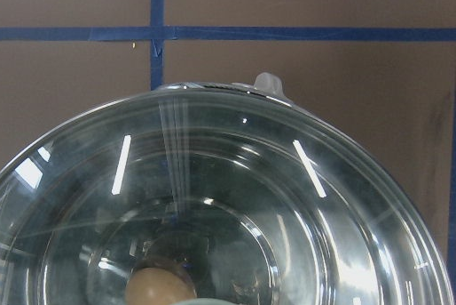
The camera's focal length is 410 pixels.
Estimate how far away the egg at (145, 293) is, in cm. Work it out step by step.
True span ≈ 4.2 cm
Edges: (126, 303), (179, 277)
Span in pixels = √((179 - 126)² + (303 - 277)²) = 59 px
Depth = focal length · true span / span in pixels = 410 · 4.2 / 59 = 29.2 cm
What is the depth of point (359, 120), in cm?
32.3
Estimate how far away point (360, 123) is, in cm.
32.3
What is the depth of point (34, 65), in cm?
31.0
